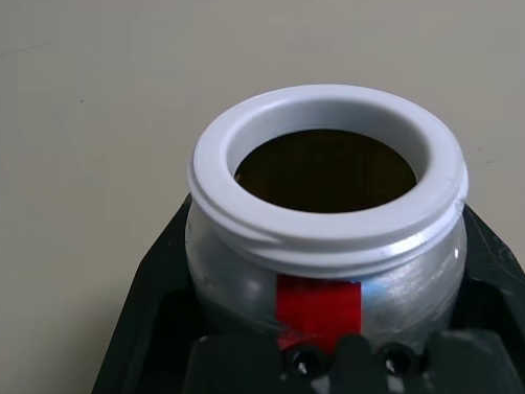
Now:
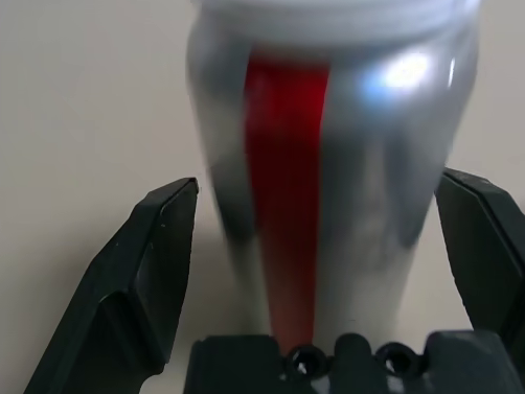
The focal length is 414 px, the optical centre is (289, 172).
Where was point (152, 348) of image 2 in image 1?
on the gripper
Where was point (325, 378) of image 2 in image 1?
on the gripper
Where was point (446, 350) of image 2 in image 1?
on the gripper
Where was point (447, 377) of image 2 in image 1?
on the gripper
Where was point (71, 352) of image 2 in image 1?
on the gripper
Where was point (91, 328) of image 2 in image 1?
on the gripper
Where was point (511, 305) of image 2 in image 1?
on the gripper
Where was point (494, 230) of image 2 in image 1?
on the gripper
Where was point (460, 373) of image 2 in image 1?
on the gripper
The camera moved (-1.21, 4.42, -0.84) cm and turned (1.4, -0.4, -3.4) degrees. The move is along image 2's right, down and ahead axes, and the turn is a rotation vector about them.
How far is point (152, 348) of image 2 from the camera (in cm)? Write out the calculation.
Match in image 1: it moves with the camera, so can't triangulate
Estimated depth ≈ 8.4 cm
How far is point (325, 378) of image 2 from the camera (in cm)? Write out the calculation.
Match in image 1: it moves with the camera, so can't triangulate
Estimated depth ≈ 5.6 cm
